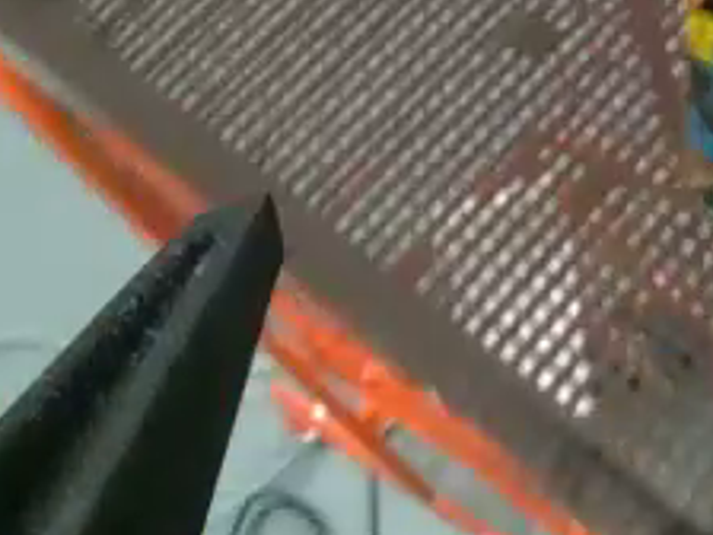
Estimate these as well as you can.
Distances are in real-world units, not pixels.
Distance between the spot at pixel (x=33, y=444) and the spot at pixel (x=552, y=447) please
about 30.3 centimetres
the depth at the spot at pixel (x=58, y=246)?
about 147.8 centimetres
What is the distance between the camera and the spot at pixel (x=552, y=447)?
about 37.9 centimetres
